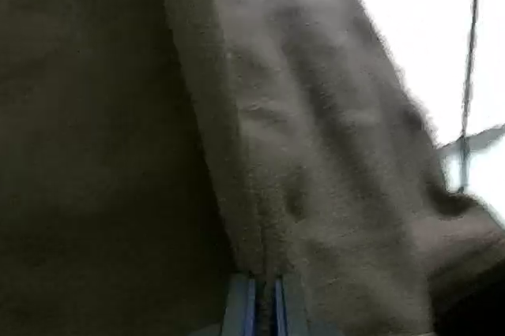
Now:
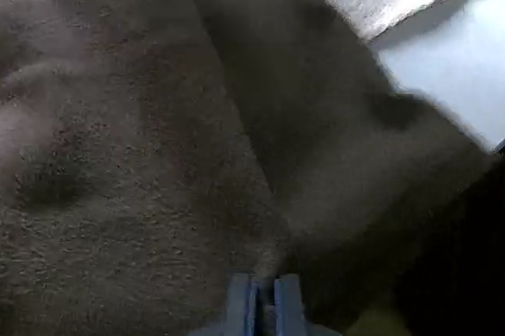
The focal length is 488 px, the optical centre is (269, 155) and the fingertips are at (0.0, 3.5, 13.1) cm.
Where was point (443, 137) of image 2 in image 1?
[484, 226]
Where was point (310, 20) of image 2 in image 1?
[404, 123]
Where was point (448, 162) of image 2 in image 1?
[485, 244]
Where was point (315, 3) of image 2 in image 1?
[409, 111]
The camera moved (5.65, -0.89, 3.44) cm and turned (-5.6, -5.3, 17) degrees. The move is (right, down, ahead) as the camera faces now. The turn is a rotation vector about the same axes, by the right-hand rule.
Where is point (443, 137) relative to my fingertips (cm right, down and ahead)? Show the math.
Same point in image 1: (484, 226)
Lens distortion: too large to triangulate
Estimated depth: about 15.0 cm
Right of the camera: about 5.6 cm
Down from the camera: about -0.6 cm
From the fingertips = (right, down, depth) - fingertips = (5.6, -0.6, 15.0) - (0.0, 3.5, 13.1) = (5.6, -4.1, 1.9) cm
Between the fingers? no
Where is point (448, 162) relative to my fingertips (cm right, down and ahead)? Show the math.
Same point in image 1: (485, 244)
Lens distortion: too large to triangulate
Estimated depth: about 14.6 cm
Right of the camera: about 5.6 cm
Down from the camera: about 0.2 cm
From the fingertips = (right, down, depth) - fingertips = (5.6, 0.2, 14.6) - (0.0, 3.5, 13.1) = (5.6, -3.3, 1.5) cm
Between the fingers? no
